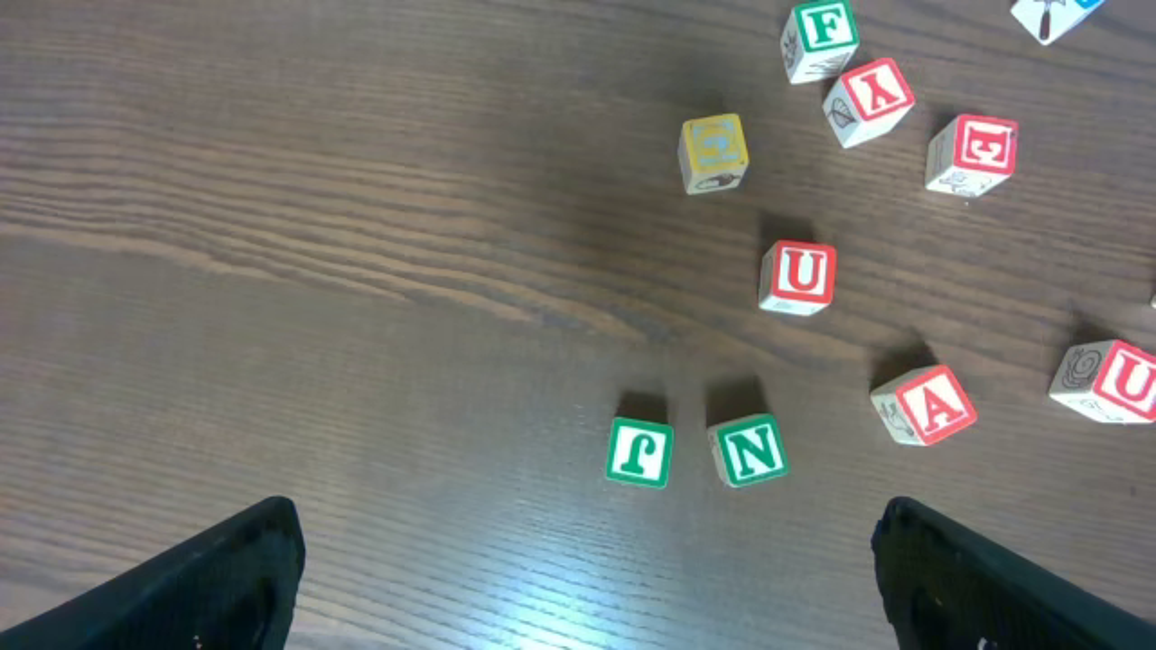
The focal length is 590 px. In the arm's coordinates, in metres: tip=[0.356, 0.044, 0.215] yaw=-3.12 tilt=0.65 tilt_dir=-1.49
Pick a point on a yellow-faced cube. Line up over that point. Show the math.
Yellow-faced cube: pixel (712, 145)
Going straight down, the gripper lands at: (600, 468)
Offset right in the image ~ 0.061 m
Offset up in the image ~ 0.169 m
Image right, in the arm's axes = (cos(yaw), sin(yaw)) = (cos(-3.12), sin(-3.12)) = (-1.000, -0.022)
Image up, in the arm's axes = (-sin(yaw), cos(yaw)) = (0.022, -1.000)
Move = offset right * image right + offset up * image up = 0.061 * (-1.000, -0.022) + 0.169 * (0.022, -1.000) = (-0.057, -0.170) m
New position = tip + move = (0.356, 0.044) + (-0.057, -0.170) = (0.299, -0.126) m
Distance to move = sqrt((-0.057)**2 + (-0.170)**2) = 0.179 m
Already lined up (within 0.02 m)? 0.179 >= 0.02, so no
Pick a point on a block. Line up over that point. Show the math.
Block: pixel (820, 33)
Going straight down, the gripper lands at: (600, 468)
Offset right in the image ~ 0.122 m
Offset up in the image ~ 0.233 m
Image right, in the arm's axes = (cos(yaw), sin(yaw)) = (cos(-3.12), sin(-3.12)) = (-1.000, -0.022)
Image up, in the arm's axes = (-sin(yaw), cos(yaw)) = (0.022, -1.000)
Move = offset right * image right + offset up * image up = 0.122 * (-1.000, -0.022) + 0.233 * (0.022, -1.000) = (-0.117, -0.236) m
New position = tip + move = (0.356, 0.044) + (-0.117, -0.236) = (0.239, -0.192) m
Distance to move = sqrt((-0.117)**2 + (-0.236)**2) = 0.263 m
Already lined up (within 0.02 m)? 0.263 >= 0.02, so no
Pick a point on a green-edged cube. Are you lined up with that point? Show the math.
Green-edged cube: pixel (640, 439)
Going straight down, the gripper lands at: (600, 468)
Offset right in the image ~ 0.020 m
Offset up in the image ~ 0.016 m
Image right, in the arm's axes = (cos(yaw), sin(yaw)) = (cos(-3.12), sin(-3.12)) = (-1.000, -0.022)
Image up, in the arm's axes = (-sin(yaw), cos(yaw)) = (0.022, -1.000)
Move = offset right * image right + offset up * image up = 0.020 * (-1.000, -0.022) + 0.016 * (0.022, -1.000) = (-0.020, -0.016) m
New position = tip + move = (0.356, 0.044) + (-0.020, -0.016) = (0.336, 0.028) m
Distance to move = sqrt((-0.020)**2 + (-0.016)**2) = 0.026 m
Lined up (within 0.02 m)? 0.026 >= 0.02, so no
